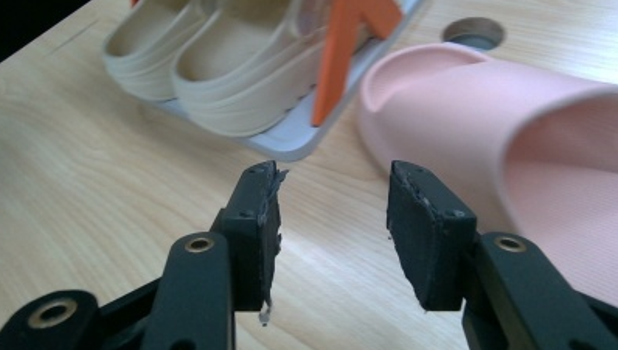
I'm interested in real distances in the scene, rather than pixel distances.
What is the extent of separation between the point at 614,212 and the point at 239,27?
0.282m

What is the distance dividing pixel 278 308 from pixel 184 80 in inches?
6.36

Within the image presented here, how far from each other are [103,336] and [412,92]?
6.83 inches

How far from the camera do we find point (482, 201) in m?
0.158

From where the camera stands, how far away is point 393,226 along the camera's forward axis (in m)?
0.104

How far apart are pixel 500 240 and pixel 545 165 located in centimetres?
15.9

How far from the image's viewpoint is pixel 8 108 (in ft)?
1.289

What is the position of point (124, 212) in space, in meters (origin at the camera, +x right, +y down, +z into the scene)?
(-0.144, 0.029, 0.262)

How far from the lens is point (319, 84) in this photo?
0.235 metres

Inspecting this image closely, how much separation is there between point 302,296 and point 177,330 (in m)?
0.154

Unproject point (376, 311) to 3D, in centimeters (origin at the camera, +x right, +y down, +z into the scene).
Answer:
(3.6, 7.4, 18.2)

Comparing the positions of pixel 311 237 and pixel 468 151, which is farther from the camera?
pixel 311 237

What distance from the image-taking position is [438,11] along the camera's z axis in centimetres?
31.5

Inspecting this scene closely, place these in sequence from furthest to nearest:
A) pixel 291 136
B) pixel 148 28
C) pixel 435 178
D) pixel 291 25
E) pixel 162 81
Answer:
pixel 148 28, pixel 162 81, pixel 291 136, pixel 291 25, pixel 435 178

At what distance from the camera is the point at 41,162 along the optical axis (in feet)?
1.056

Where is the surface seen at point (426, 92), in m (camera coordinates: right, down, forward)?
(0.062, -0.044, 0.178)

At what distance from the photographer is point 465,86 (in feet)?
0.536

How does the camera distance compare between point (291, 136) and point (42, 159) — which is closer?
point (291, 136)

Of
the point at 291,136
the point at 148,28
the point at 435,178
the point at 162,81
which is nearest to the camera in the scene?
the point at 435,178

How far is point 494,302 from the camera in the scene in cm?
6.2

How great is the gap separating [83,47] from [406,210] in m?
0.505

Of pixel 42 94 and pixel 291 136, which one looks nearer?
pixel 291 136

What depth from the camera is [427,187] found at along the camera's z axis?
0.290ft
